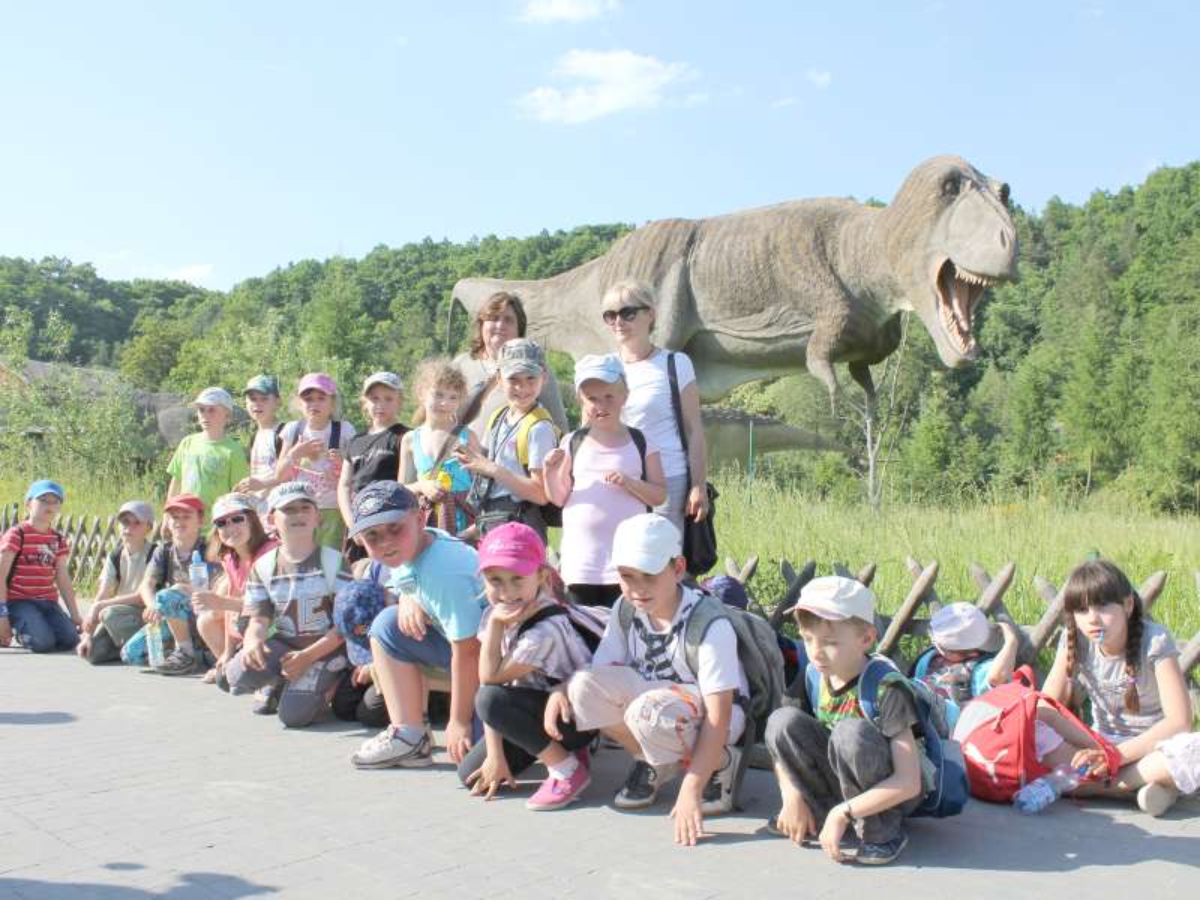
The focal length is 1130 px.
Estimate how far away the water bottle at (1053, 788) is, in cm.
366.2
